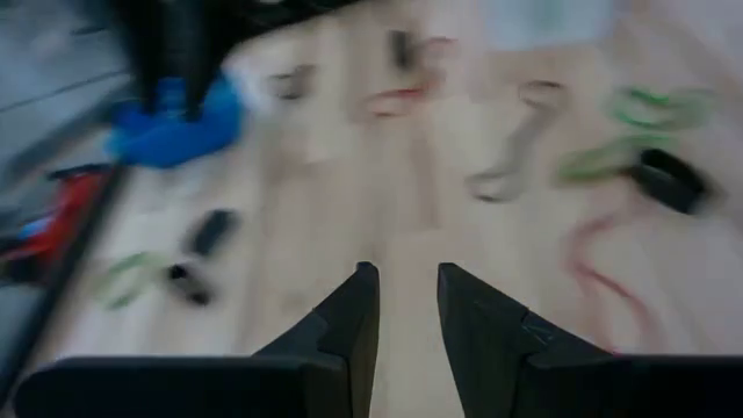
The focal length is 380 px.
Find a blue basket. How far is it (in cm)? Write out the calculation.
Pixel: (156, 139)
Edges: (107, 144), (238, 97)
Size in pixels = sqrt((238 - 107)**2 + (144 - 97)**2) = 139 px
Real size ~ 16.2 cm
Distance = focal length * real size / size in pixels = 380 * 16.2 / 139 = 44.3 cm
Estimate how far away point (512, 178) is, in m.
0.31
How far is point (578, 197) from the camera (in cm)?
27.9
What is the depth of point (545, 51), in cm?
38.1
